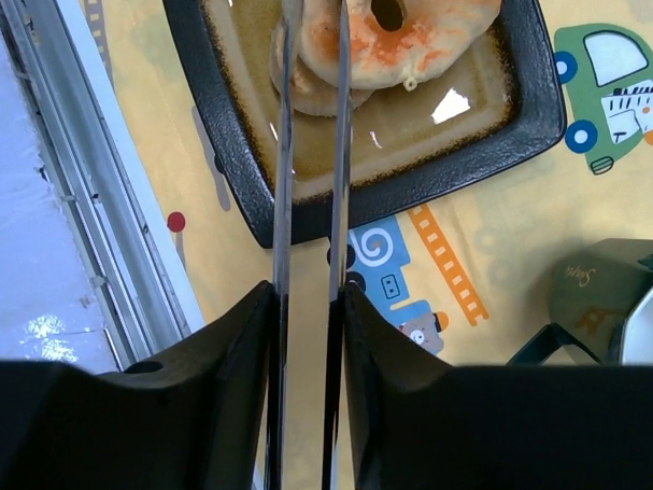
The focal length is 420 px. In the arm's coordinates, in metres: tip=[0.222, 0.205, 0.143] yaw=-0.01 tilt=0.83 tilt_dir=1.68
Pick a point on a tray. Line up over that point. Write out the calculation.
Tray: at (470, 124)
Spot straight below the gripper: (341, 257)
Offset right in the picture ≈ 0.077 m
Offset up in the picture ≈ 0.083 m
Picture right, in the arm's axes = (cos(yaw), sin(yaw)) = (cos(-0.01), sin(-0.01)) = (1.000, -0.010)
Picture up, in the arm's axes = (-sin(yaw), cos(yaw)) = (0.010, 1.000)
Move = offset right × picture right + offset up × picture up = 0.077 × (1.000, -0.010) + 0.083 × (0.010, 1.000) = (0.078, 0.082) m
New position = tip + move = (0.222, 0.205) + (0.078, 0.082) = (0.300, 0.287) m
Distance to move = √(0.078² + 0.082²) = 0.113 m
Lined up before moving (within 0.02 m)? 0.113 ≥ 0.02, so no
